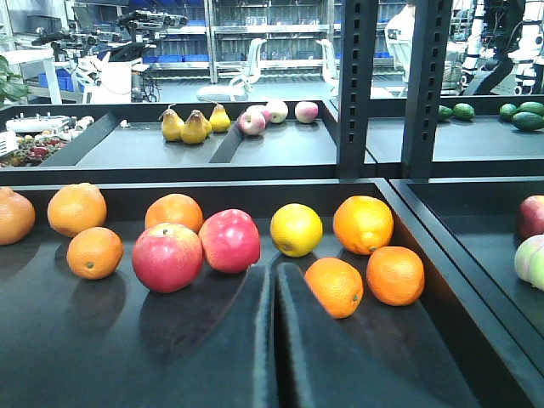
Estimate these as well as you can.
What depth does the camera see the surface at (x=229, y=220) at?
Approx. 60.6 cm

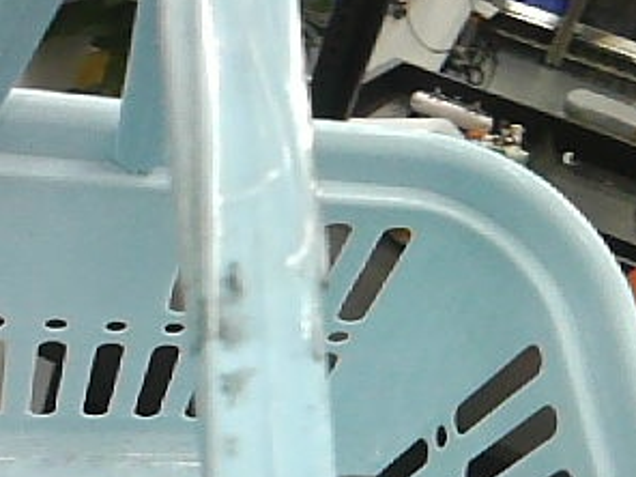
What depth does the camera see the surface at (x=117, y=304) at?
Approx. 28.8 cm

